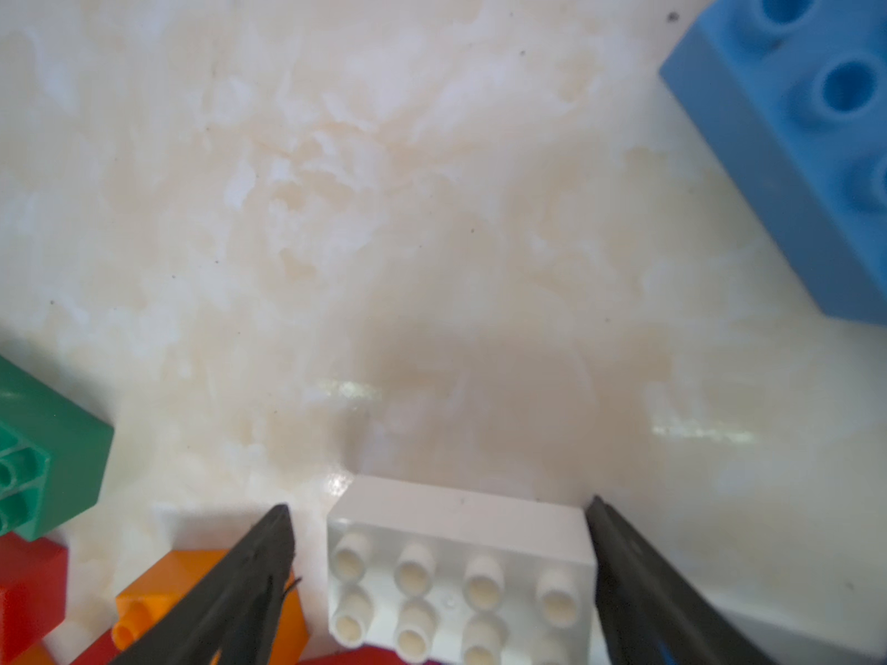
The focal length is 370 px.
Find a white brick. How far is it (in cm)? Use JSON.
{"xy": [457, 576], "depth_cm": 8.5}
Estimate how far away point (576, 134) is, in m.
0.088
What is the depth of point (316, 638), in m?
0.122
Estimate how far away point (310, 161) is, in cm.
10.3
